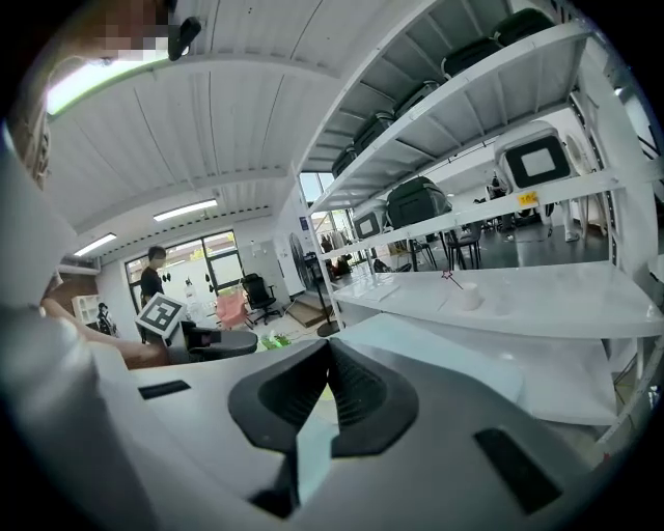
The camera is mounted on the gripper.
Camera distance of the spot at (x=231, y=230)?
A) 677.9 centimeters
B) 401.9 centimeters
B

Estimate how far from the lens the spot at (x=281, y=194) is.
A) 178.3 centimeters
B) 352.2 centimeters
B

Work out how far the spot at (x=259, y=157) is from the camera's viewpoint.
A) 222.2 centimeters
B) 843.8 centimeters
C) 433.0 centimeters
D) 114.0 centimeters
A

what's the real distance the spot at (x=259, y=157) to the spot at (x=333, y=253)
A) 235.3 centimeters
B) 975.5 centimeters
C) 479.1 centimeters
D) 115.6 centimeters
A

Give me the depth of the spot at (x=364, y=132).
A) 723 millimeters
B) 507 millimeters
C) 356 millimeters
A

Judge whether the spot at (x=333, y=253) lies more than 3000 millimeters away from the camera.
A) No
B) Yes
A

